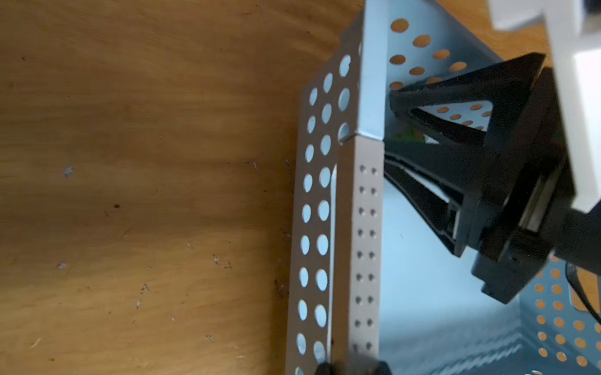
Can you tell how far pixel (398, 9) is from the camera, in m? Return JSON.

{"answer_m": 0.121}

Which is closest to the camera between pixel (129, 66) and pixel (505, 235)? Return JSON.

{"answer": "pixel (505, 235)"}

the camera and pixel (180, 87) more than 0.09 meters apart? Return JSON.

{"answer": true}

So is pixel (135, 123) further from the camera than 0.32 meters, would you say? Return JSON.

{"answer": false}

Is distance camera to pixel (228, 256) smaller than 0.3 meters? Return JSON.

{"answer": true}

Range to pixel (228, 123), in m? Return JSON.

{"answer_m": 0.189}

